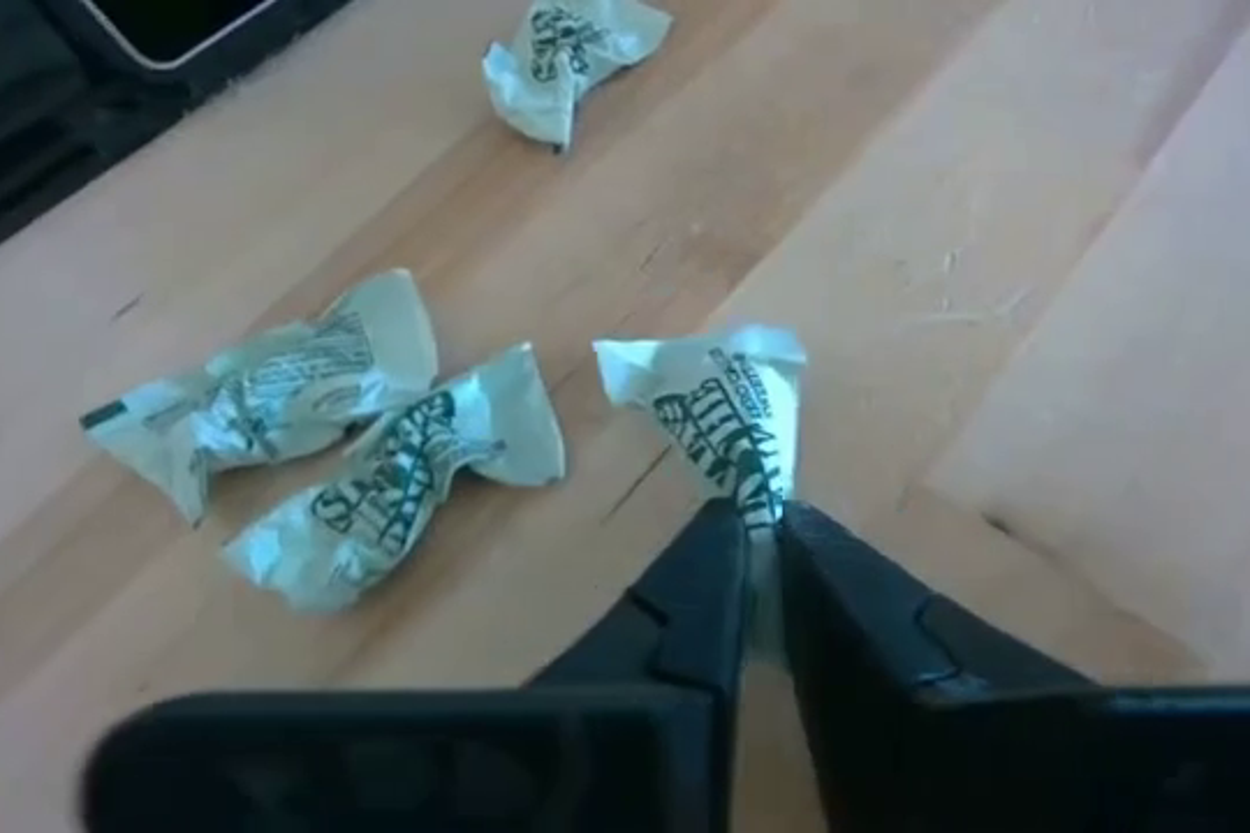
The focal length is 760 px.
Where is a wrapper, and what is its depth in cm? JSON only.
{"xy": [253, 413], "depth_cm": 12.2}
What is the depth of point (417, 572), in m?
0.115
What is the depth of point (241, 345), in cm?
12.9
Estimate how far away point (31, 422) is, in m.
0.137
